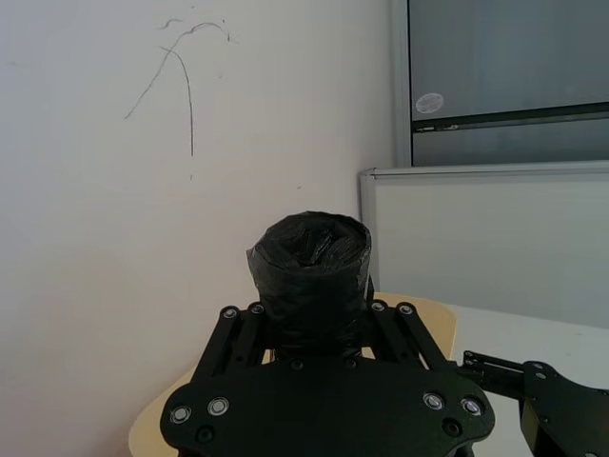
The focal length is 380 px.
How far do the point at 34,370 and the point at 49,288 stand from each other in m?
0.062

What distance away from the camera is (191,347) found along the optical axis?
0.422m

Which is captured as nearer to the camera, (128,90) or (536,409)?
(536,409)

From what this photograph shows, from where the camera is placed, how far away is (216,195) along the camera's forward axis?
1.401 feet

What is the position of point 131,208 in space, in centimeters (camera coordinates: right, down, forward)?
(-15.4, -1.9, 33.3)

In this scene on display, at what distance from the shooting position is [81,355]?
30.8 cm

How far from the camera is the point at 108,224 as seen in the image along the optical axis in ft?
1.037

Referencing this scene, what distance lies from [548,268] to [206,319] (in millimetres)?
640

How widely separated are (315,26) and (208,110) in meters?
0.288

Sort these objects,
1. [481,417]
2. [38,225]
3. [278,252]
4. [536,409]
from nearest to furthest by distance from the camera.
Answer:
[481,417], [278,252], [536,409], [38,225]

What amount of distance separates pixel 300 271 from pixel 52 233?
0.242m

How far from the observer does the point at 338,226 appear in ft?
0.479

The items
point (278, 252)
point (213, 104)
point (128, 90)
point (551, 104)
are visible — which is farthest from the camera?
point (551, 104)

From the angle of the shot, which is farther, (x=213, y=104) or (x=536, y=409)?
(x=213, y=104)

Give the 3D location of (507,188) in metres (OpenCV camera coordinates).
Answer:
(0.387, -0.079, 0.706)

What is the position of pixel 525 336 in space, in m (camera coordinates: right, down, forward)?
(0.385, 0.185, 0.644)

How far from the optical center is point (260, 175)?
496 millimetres

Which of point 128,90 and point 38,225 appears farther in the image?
point 128,90

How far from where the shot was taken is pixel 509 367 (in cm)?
24.3

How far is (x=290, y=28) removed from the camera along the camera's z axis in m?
0.520

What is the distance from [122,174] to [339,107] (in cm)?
46.7

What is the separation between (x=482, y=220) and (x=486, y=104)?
414 millimetres

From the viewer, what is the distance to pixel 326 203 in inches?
27.17
